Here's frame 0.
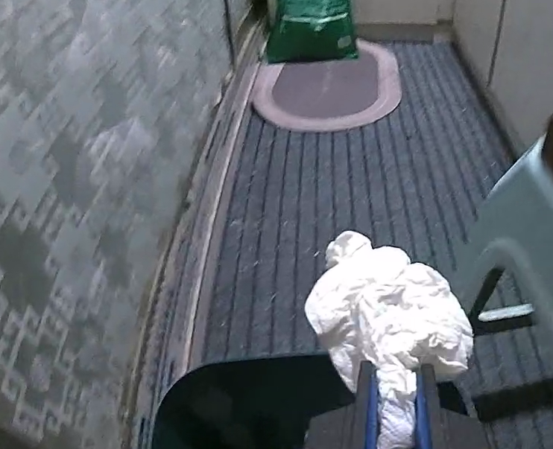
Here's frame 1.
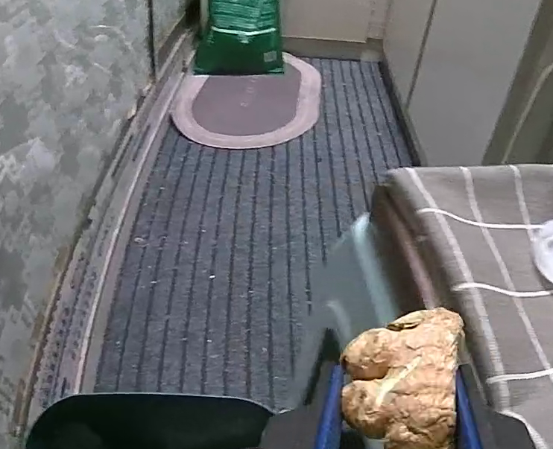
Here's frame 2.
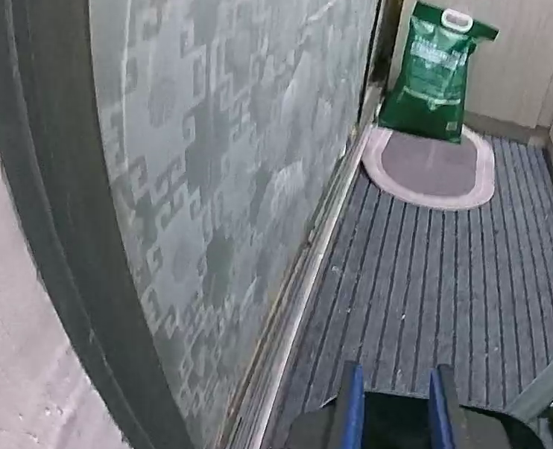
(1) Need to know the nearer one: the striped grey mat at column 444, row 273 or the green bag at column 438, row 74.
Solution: The striped grey mat.
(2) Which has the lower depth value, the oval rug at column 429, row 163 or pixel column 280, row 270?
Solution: Pixel column 280, row 270.
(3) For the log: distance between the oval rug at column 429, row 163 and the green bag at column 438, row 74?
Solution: 29.1 centimeters.
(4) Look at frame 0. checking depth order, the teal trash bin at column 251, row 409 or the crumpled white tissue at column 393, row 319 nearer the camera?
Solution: The crumpled white tissue.
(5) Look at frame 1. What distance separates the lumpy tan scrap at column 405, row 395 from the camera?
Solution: 10.3 centimeters.
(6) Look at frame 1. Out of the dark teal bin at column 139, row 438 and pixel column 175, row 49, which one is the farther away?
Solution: Pixel column 175, row 49.
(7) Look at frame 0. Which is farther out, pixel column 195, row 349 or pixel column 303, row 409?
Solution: Pixel column 195, row 349.
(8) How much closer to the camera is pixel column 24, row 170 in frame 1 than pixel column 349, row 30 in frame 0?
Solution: 77.6 centimeters.
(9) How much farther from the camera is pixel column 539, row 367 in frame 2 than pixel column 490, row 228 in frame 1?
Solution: 49.6 centimeters.
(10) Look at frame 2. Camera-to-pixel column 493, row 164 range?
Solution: 128.2 centimeters.
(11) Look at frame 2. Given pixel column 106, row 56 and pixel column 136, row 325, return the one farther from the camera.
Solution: Pixel column 136, row 325.
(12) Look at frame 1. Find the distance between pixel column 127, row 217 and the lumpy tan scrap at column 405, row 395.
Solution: 79.3 centimeters.
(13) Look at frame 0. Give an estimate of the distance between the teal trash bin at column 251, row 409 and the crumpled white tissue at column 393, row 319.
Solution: 26.8 centimeters.
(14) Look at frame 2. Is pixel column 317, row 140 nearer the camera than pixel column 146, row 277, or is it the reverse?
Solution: Pixel column 146, row 277.
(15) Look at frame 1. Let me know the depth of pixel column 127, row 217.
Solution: 83.0 centimeters.
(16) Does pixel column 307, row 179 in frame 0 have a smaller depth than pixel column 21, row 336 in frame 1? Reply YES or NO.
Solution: NO.
